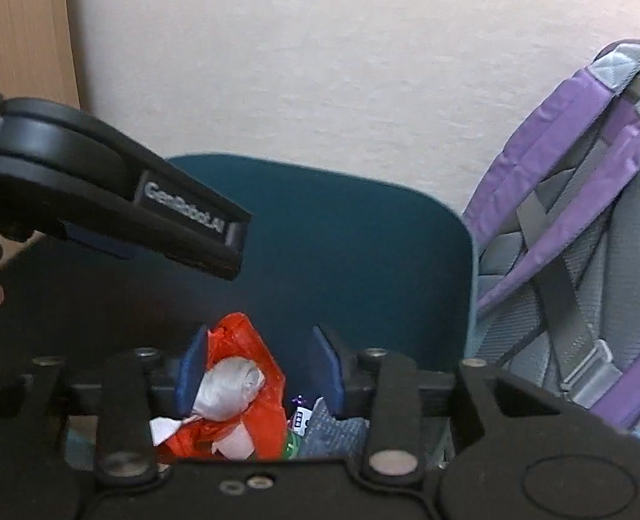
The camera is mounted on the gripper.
I'd like the distance from the camera to the spot at (268, 390). (Unit: centimetres)
Answer: Roughly 29 cm from the viewpoint.
I'd like the distance from the camera to the spot at (363, 85). (Unit: centimetres)
Answer: Roughly 51 cm from the viewpoint.
I'd like the distance from the camera to the spot at (603, 163). (Unit: centimetres)
Answer: Roughly 28 cm from the viewpoint.
I'd like the distance from the camera to the spot at (497, 390). (Unit: centimetres)
Answer: Roughly 9 cm from the viewpoint.
I'd like the distance from the camera to the spot at (507, 157). (Unit: centimetres)
Answer: Roughly 40 cm from the viewpoint.
I'd like the distance from the camera to the spot at (403, 462). (Unit: centimetres)
Answer: Roughly 6 cm from the viewpoint.
Not the pixel distance, the real one: how far is the spot at (507, 157) from the spot at (548, 22), in centimetres?
Answer: Looks like 17 cm.
